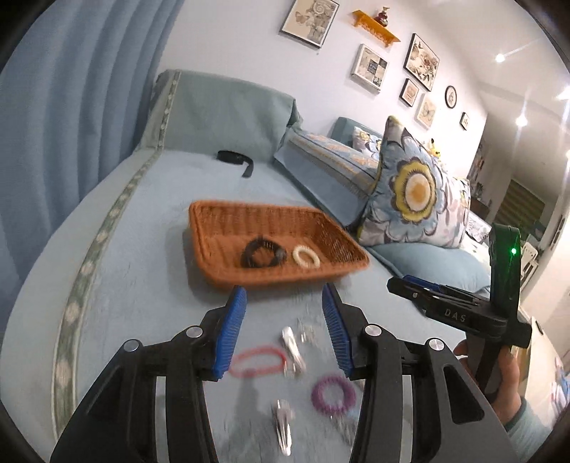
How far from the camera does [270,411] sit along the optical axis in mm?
170

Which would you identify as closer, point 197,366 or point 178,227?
point 197,366

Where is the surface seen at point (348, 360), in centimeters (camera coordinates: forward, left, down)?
(6.7, -2.3, 4.5)

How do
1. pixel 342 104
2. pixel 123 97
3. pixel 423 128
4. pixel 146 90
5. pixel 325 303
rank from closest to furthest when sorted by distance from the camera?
pixel 325 303, pixel 123 97, pixel 146 90, pixel 342 104, pixel 423 128

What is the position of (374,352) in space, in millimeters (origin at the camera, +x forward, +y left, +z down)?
(65, -32, 41)

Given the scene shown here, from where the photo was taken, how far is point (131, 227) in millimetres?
343

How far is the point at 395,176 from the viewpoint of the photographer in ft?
1.71

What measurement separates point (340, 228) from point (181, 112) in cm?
100.9

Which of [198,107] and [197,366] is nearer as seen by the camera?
[197,366]

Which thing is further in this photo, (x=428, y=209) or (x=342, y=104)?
(x=342, y=104)

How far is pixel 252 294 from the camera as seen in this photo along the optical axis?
0.31m

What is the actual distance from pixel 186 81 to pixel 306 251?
43.56 inches

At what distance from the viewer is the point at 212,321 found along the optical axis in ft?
0.28

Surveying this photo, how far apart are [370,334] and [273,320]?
226mm

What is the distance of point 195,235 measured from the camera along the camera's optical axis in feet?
0.91

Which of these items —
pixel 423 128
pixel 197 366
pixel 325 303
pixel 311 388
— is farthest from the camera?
pixel 423 128

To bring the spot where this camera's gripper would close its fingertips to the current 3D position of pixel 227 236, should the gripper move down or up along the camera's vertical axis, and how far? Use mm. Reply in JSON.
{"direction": "up", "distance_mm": 34}

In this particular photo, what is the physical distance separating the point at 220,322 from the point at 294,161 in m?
1.03

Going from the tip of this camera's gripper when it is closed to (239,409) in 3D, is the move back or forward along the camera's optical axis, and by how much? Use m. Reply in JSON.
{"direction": "forward", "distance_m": 0.033}

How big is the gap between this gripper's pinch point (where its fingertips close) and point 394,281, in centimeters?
15.2

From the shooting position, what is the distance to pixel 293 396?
191 millimetres

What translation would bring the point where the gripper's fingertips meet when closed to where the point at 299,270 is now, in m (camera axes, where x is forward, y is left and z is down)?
(0.161, -0.020, 0.011)

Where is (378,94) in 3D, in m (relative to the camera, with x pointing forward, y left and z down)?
(1.382, -0.754, -1.142)

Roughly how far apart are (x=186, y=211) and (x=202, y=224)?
0.370 ft

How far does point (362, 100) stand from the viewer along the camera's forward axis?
1.38m

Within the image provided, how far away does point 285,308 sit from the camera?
0.30m

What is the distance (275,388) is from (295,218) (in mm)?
342
